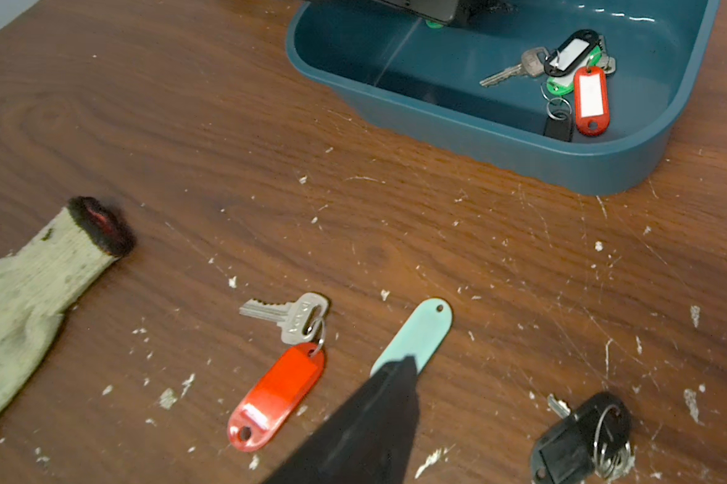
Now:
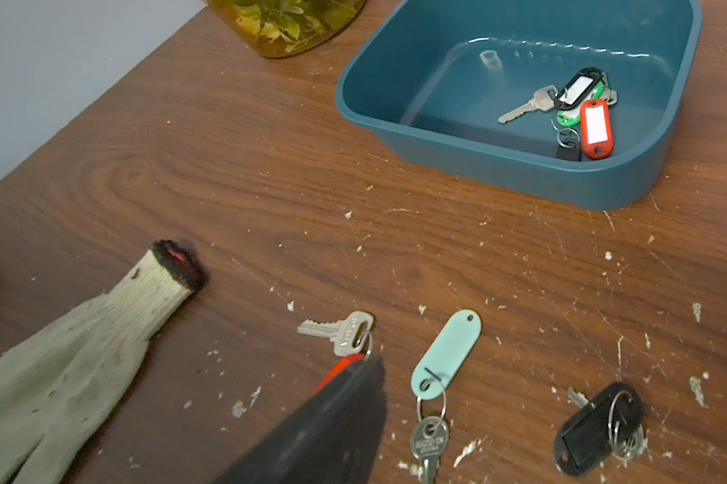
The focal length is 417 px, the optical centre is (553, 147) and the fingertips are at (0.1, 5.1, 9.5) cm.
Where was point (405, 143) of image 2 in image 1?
[368, 104]
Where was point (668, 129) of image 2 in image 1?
[679, 112]
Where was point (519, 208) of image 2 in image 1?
[500, 185]
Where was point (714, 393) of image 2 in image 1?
[710, 408]
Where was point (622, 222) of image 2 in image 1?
[615, 209]
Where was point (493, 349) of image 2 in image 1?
[464, 346]
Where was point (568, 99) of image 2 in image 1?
[560, 64]
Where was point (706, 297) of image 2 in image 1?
[705, 300]
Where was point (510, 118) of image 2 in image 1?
[492, 82]
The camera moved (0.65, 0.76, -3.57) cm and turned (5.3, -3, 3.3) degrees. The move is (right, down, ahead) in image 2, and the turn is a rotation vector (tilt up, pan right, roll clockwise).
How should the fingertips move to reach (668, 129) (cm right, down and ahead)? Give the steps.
Same point in image 1: (679, 112)
Lens distortion: small
Corrected for the turn = (679, 112) rotated by (-5.3, 3, -3.3) degrees = (701, 142)
Parallax in x = 701 − 668 = 33 px
Pixels from centre = 701 − 553 = 148 px
Depth = (focal length × move right − pixels from centre × move ahead) / parallax = (417 × 0.65 − 148 × (-3.57)) / 33 = (271.05 − (-528.36)) / 33 = 799.41 / 33 = 24.2 cm
Right of the camera = (x − centre x) × depth / focal length = (668 − 553) × 24.2 / 417 = 6.7 cm
Down from the camera = (y − centre y) × depth / focal length = (129 − 147) × 24.2 / 417 = -1.0 cm
Offset = (right, down, depth) − fingertips = (6.7, -1.0, 24.2) − (0.1, 5.1, 9.5) = (6.6, -6.1, 14.7) cm
Would the fingertips close on that exact spot? no
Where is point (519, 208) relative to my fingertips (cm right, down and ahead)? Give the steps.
Same point in image 1: (500, 185)
Lens distortion: small, but non-square pixels can throw off triangulation
Depth ≈ 30.0 cm
Right of the camera ≈ -2.5 cm
Down from the camera ≈ 4.1 cm
Offset = (right, down, depth) − fingertips = (-2.5, 4.1, 30.0) − (0.1, 5.1, 9.5) = (-2.6, -1.0, 20.5) cm
Would the fingertips close on that exact spot? no
